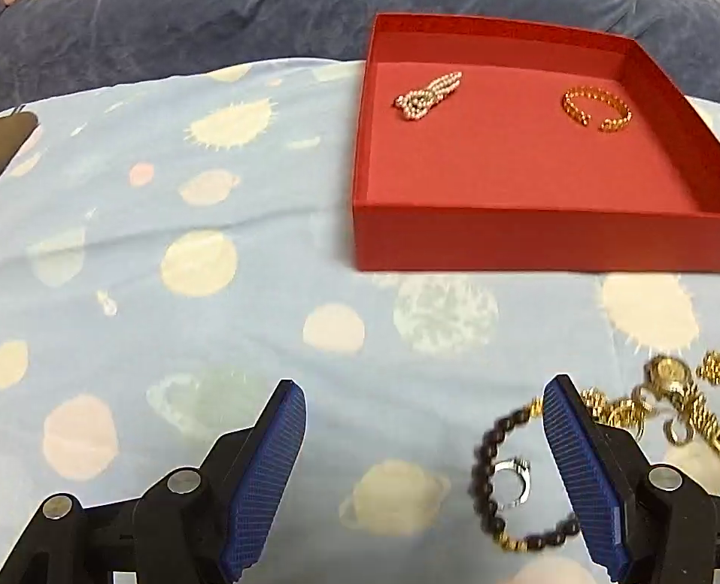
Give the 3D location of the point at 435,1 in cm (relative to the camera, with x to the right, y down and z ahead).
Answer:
(11.4, -49.1, 67.2)

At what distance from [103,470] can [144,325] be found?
79 mm

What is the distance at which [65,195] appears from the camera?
290mm

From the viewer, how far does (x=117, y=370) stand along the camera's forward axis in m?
0.213

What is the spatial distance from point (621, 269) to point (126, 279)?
0.932 feet

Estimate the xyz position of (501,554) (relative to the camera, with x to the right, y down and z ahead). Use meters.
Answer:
(0.053, 0.107, 0.160)

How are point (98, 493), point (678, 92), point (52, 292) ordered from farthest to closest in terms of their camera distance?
point (678, 92), point (52, 292), point (98, 493)

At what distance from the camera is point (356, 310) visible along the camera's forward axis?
233 mm

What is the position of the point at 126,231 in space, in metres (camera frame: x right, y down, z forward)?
(-0.148, -0.036, 0.266)

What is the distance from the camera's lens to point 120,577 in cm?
15.3

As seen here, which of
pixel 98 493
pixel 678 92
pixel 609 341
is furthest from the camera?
pixel 678 92

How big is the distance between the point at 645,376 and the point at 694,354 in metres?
0.039

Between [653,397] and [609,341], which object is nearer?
[653,397]

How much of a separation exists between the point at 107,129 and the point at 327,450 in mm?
319

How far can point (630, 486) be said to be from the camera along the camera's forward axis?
0.069 metres

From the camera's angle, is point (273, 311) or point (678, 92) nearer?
point (273, 311)

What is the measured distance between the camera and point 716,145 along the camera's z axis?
0.771 feet

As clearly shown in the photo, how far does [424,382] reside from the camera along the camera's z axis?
20.8 centimetres

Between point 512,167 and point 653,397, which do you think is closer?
point 653,397

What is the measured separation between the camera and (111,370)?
21.4cm

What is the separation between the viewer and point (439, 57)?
371 millimetres

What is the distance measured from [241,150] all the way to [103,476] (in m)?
0.224

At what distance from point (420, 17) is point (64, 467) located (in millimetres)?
403
